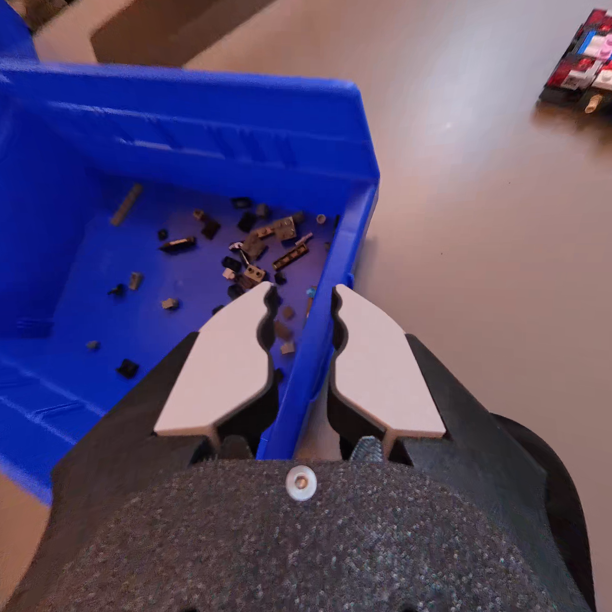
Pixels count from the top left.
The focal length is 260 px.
Depth comparison between pixel [57, 200] and the blue plastic bin at [198, 139]: which is farther? pixel [57, 200]
Taking depth into account, what's the distance between the blue plastic bin at [198, 139] and pixel [419, 187] in inches? 6.4 in
what's the real distance pixel [302, 67] to pixel [357, 493]
Answer in inches. 12.5 in
depth of pixel [357, 493]
Answer in inches. 1.9 in
Please report how much more distance separates the camera from pixel [139, 267] than from pixel [202, 397]. Answer in inches. 7.0 in
Is pixel [419, 187] located more distant from the camera compared to pixel [302, 67]? nope
What's the z-distance of pixel [172, 88] from the camera in inches? 5.5 in
